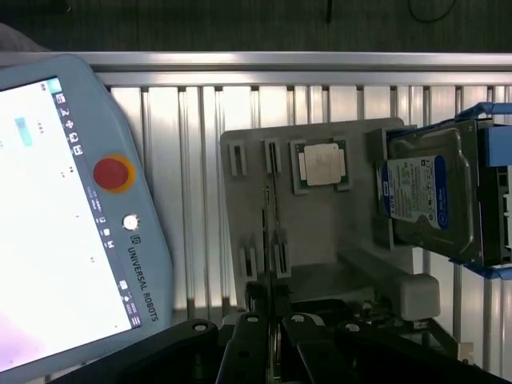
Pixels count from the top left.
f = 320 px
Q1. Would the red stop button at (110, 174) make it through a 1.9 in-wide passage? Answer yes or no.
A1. yes

